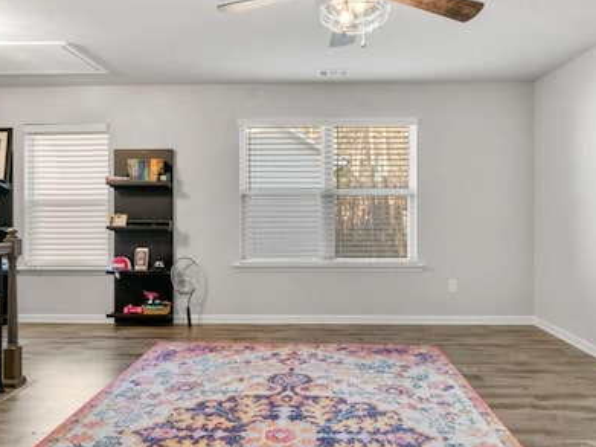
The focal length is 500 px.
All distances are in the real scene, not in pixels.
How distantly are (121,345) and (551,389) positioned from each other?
338cm

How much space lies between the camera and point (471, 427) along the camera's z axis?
2.66m

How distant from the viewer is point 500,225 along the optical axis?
5074mm

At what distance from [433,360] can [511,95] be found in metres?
2.87

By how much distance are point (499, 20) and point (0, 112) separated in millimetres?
4840

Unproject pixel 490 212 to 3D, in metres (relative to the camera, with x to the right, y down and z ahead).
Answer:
(1.96, -0.11, 5.07)

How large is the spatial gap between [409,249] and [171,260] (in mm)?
2465

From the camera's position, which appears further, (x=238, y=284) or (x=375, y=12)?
(x=238, y=284)

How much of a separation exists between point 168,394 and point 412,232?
299 cm

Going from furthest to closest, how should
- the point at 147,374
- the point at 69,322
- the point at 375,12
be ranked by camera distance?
the point at 69,322
the point at 147,374
the point at 375,12

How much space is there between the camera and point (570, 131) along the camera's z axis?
4348mm

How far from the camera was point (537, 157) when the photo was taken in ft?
16.3

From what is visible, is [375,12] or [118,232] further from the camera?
[118,232]

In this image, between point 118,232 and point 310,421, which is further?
point 118,232

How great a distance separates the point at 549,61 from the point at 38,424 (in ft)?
15.3

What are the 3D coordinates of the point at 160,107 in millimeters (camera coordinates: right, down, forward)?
(-1422, -1203, 5140)

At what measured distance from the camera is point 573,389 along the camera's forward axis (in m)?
3.27

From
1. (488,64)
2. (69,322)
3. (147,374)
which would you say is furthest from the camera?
(69,322)

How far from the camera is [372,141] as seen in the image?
5133 mm

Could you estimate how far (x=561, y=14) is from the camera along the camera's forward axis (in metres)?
3.27

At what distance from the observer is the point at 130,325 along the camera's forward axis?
5.06m

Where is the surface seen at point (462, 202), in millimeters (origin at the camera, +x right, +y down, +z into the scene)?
(1685, -219, 5075)

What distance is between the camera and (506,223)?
5073 mm
